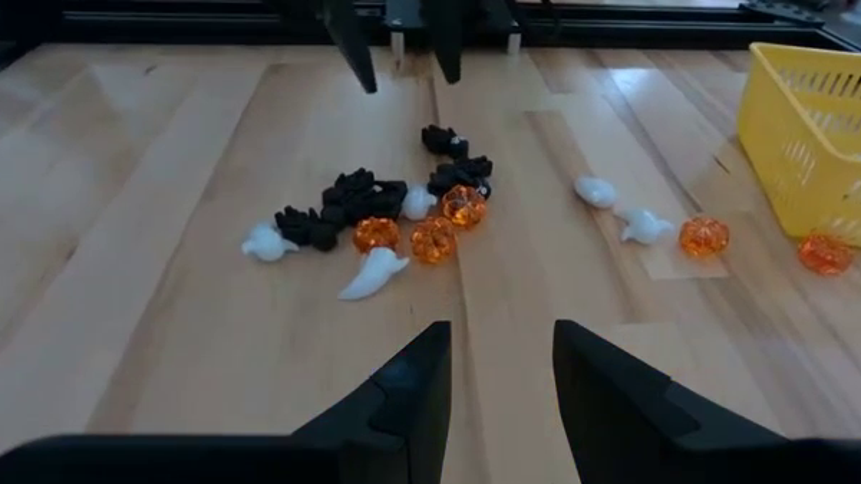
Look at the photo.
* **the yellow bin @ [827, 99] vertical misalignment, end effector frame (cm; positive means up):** 4.7
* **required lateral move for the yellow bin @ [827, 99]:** right
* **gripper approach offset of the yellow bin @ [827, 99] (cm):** 24.3
